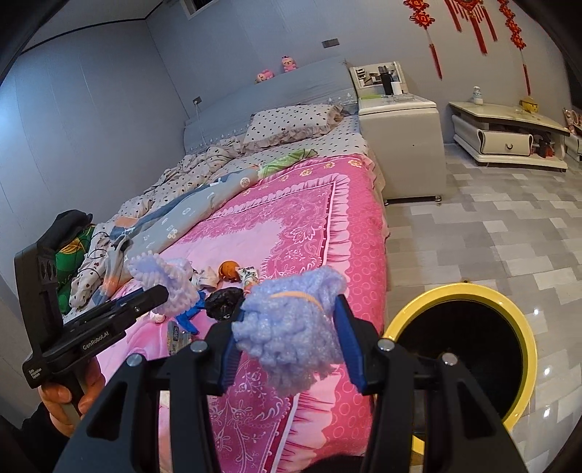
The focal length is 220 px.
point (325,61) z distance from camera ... 58.9 inches
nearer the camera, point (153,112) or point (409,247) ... Point (409,247)
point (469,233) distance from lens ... 34.5 inches
